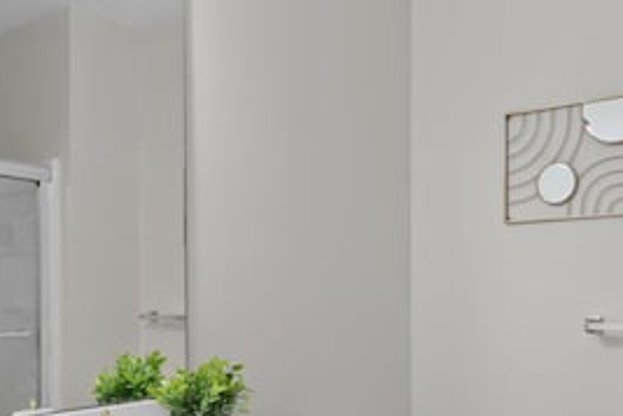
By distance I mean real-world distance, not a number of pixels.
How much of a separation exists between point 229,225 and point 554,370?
3.38 ft

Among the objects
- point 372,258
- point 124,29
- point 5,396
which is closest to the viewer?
point 5,396

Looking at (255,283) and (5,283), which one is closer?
(5,283)

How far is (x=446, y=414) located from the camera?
2099mm

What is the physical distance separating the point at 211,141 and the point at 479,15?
1.04 m

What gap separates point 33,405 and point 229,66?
88cm

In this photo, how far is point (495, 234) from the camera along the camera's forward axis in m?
2.06

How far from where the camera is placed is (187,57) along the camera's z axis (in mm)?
1629

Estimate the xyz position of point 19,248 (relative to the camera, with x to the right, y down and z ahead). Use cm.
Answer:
(-53, 8, 132)

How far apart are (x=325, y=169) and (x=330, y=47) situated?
1.15 ft

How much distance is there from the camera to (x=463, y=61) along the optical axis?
2.21m

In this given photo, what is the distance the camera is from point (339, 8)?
2.05m

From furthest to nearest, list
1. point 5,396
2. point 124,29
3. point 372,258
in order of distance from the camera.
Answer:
point 372,258, point 124,29, point 5,396

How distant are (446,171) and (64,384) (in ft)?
4.42

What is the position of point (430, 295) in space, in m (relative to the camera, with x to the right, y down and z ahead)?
(0.40, 0.29, 2.20)

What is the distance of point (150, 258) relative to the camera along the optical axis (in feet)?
4.96

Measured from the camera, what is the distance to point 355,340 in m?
1.98

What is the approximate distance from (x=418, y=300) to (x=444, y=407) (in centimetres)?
37

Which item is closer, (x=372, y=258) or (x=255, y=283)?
(x=255, y=283)

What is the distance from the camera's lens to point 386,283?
212cm

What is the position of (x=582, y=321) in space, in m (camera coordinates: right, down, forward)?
(0.78, 0.33, 1.85)

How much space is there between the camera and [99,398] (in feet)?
4.51
